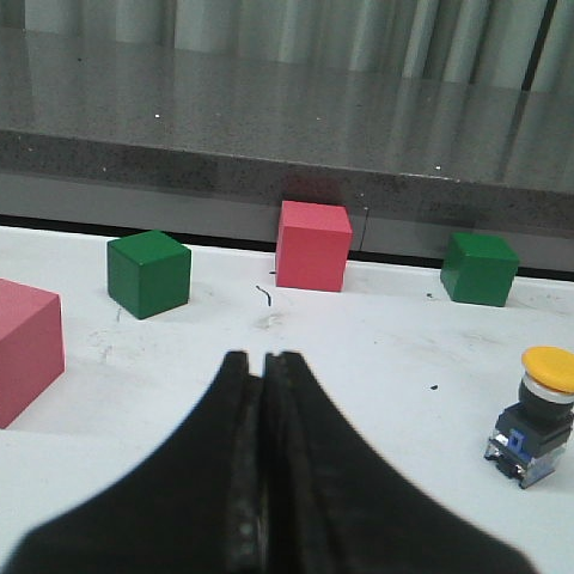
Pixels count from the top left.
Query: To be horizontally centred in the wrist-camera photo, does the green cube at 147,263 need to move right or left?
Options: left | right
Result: right
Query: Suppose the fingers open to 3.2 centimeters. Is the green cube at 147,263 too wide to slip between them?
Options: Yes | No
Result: Yes
